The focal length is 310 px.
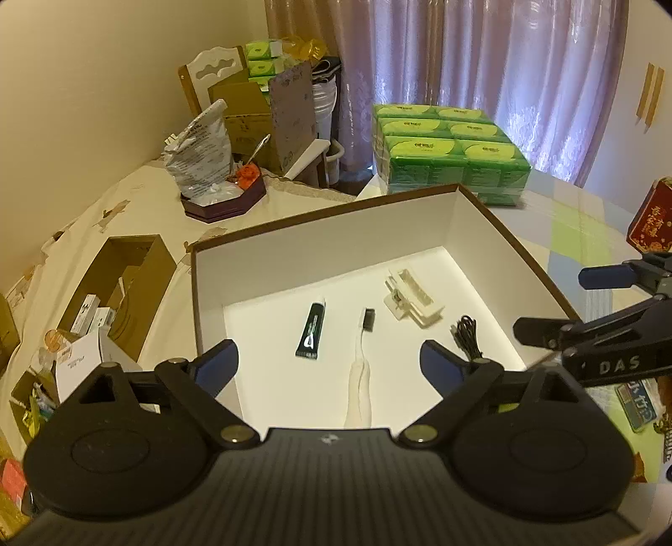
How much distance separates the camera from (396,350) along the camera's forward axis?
1.155 feet

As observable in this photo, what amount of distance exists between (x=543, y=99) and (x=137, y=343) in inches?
71.37

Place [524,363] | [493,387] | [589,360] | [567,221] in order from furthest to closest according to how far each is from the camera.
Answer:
1. [567,221]
2. [524,363]
3. [589,360]
4. [493,387]

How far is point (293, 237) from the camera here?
13.93 inches

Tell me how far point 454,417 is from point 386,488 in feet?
0.090

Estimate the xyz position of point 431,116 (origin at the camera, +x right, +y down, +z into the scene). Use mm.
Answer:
(205, -304, 561)

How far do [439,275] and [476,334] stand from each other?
0.361ft

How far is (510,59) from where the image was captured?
3.388 ft

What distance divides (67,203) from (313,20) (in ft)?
5.088

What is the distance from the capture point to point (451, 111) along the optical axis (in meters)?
0.586

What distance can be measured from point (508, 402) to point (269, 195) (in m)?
1.035

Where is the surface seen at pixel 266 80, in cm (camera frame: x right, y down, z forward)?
(-23.8, -69.4, 100.2)

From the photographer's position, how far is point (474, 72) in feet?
3.786

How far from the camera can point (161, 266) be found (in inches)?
29.81

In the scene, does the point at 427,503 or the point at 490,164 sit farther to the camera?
the point at 490,164

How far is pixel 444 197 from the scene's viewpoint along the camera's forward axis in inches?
15.05

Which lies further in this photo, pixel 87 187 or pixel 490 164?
pixel 87 187

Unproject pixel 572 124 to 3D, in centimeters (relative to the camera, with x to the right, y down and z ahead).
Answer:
(115.6, -68.0, 104.7)

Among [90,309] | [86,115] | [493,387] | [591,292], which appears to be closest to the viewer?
[493,387]

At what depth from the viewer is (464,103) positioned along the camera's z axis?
129.9cm

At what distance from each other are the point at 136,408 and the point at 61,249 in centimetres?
138.5

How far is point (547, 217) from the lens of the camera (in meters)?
0.499
